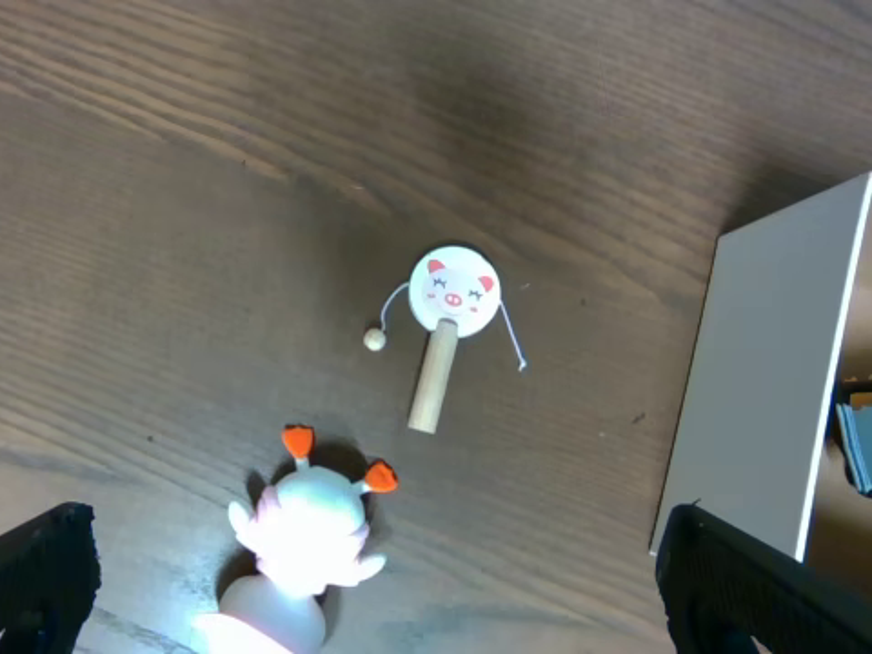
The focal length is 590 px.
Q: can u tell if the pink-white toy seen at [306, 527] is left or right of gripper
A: left
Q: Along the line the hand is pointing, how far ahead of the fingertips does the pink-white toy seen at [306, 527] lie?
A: about 13.0 centimetres
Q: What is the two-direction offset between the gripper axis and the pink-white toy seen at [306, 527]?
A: left 2.9 centimetres and down 12.7 centimetres
